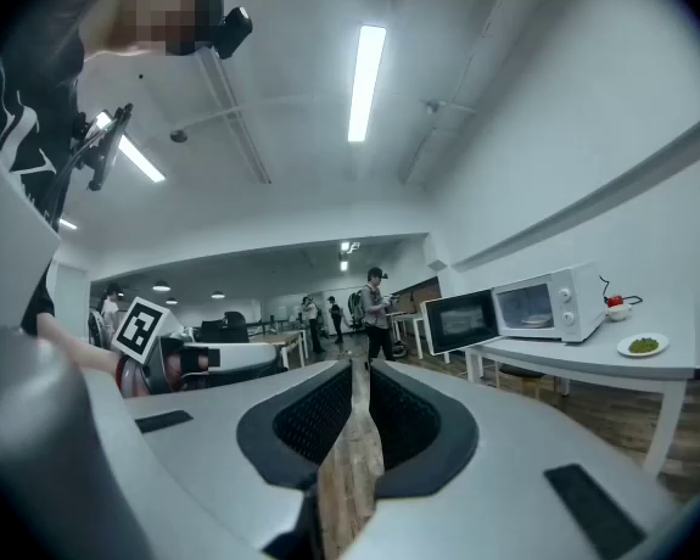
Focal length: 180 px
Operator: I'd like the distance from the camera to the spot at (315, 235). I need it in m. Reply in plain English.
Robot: The spot at (315, 235) appears at a camera distance of 2.85 m.
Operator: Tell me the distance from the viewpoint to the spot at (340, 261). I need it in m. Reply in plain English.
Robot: The camera is separated from the spot at (340, 261) by 4.96 m.
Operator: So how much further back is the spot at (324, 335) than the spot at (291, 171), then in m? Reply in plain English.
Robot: Along the optical axis, the spot at (324, 335) is offset behind the spot at (291, 171) by 2.19 m.
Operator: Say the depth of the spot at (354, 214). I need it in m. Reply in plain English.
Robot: The spot at (354, 214) is at a depth of 2.96 m.
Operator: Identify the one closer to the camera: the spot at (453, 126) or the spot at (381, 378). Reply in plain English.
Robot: Of the two, the spot at (453, 126) and the spot at (381, 378), the one nearest the camera is the spot at (381, 378).
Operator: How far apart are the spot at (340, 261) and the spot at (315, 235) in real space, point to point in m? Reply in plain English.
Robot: Going straight from the spot at (340, 261) to the spot at (315, 235) covers 2.14 m.
